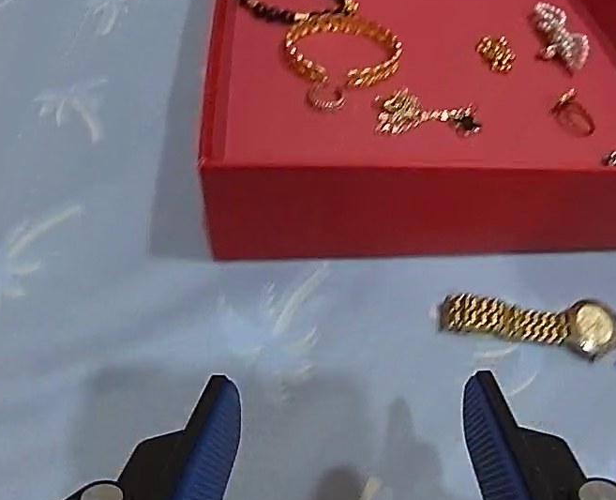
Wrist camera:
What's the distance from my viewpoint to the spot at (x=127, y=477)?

87 mm

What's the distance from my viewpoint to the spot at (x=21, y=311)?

189 mm

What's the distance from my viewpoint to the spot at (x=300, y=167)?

170 mm

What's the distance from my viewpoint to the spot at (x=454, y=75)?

281 mm

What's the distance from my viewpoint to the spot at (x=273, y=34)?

292 mm

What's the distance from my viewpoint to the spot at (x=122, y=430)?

168 mm

